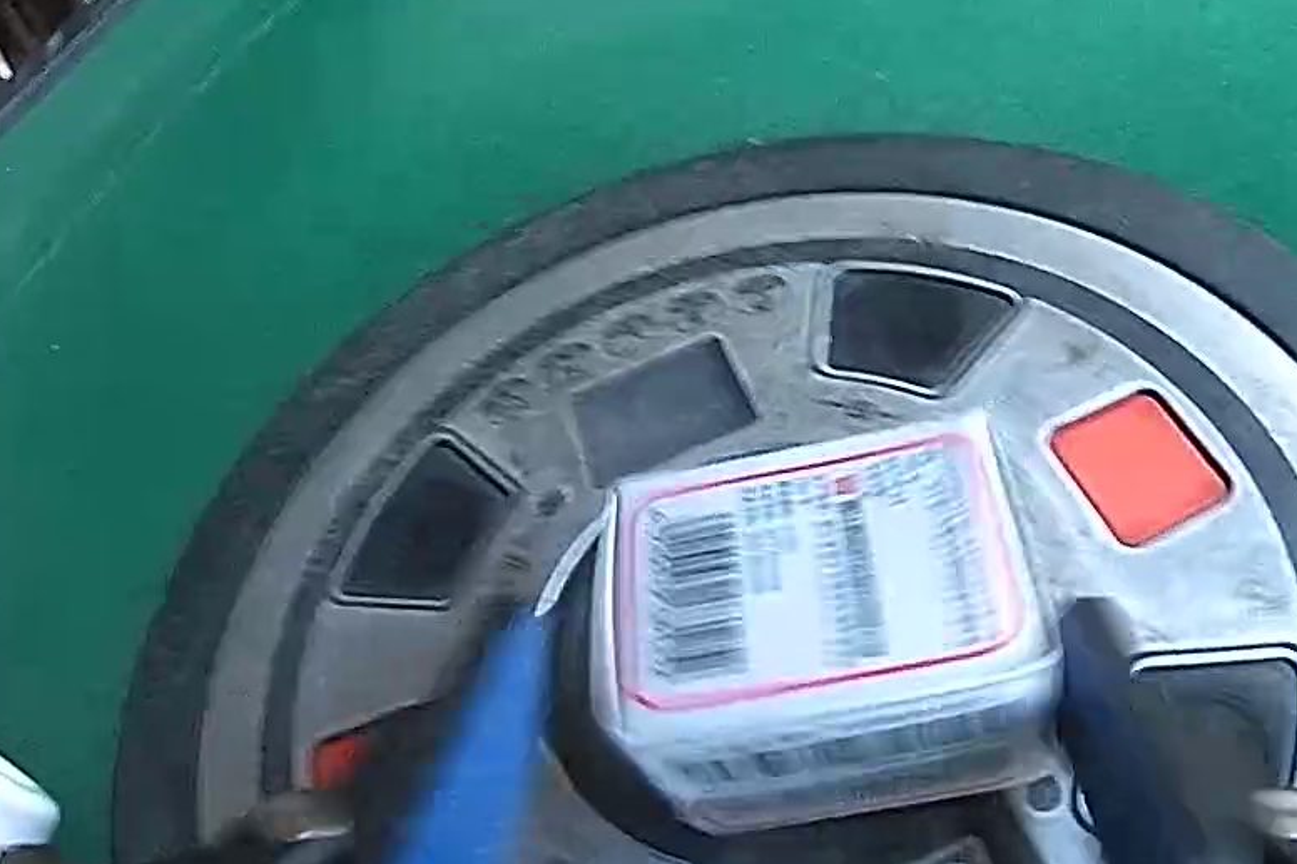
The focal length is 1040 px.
Q: Edge to edge, how wide is the small box at (823, 627)?
Options: 4.9 centimeters | 2.3 centimeters | 7.3 centimeters | 3.3 centimeters
A: 4.9 centimeters
Q: Range to the small box at (823, 627)?
Options: 10.9 centimeters | 5.5 centimeters
A: 10.9 centimeters
